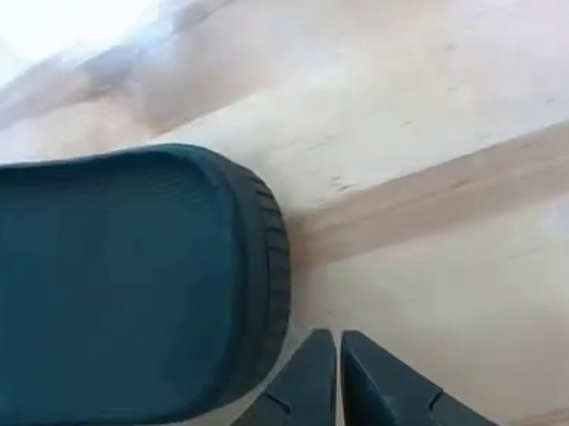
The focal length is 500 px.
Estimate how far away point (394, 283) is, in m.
0.147
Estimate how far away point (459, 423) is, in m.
0.066
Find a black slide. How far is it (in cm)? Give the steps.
Location: (56, 293)
Edge pixels: (51, 164), (56, 425)
Span in pixels = √((56 - 51)² + (425 - 164)²) = 261 px
Physical span ≈ 8.6 cm
Depth = focal length · physical span / span in pixels = 500 · 8.6 / 261 = 16.5 cm
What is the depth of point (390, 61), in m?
0.153
